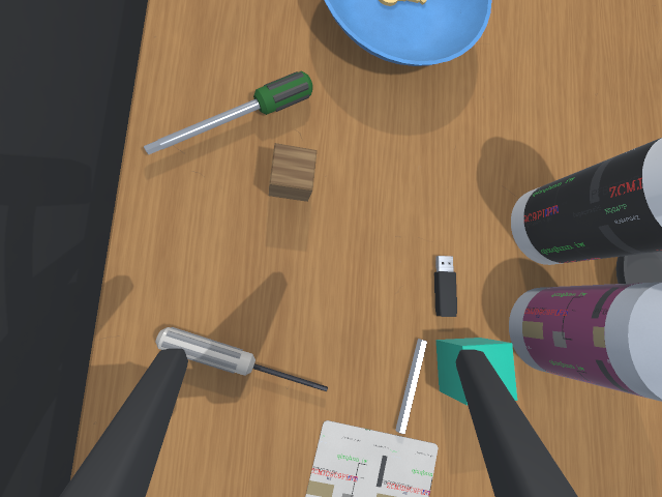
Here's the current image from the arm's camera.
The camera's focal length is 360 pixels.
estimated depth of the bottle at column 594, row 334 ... 8.1 inches.
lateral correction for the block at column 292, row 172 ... Left: 0.8 inches.
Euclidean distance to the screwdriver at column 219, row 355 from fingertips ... 5.1 inches.
